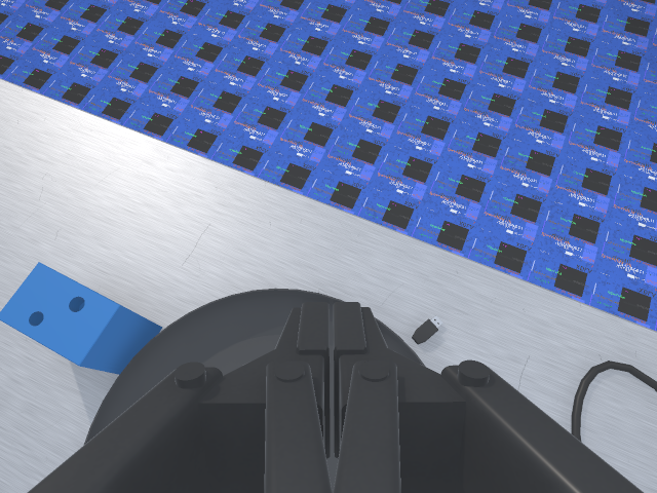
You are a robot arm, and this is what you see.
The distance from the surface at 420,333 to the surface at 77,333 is 237 mm.
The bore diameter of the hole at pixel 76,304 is 10 mm.
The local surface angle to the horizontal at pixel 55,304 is 0°.
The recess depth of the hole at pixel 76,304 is 12 mm.
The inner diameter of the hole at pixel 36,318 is 10 mm.
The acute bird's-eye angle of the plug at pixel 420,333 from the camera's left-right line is 39°.
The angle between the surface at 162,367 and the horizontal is 31°.
